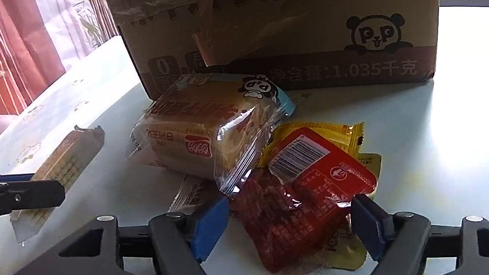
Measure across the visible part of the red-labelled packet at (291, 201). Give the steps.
Actual size ≈ 6.8 cm
Opposite edges: (254, 241), (342, 150)
Apparent size = sqrt((342 - 254)^2 + (241 - 150)^2) = 127 px
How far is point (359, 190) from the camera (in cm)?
14.5
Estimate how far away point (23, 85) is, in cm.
45.6
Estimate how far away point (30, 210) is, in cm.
14.8
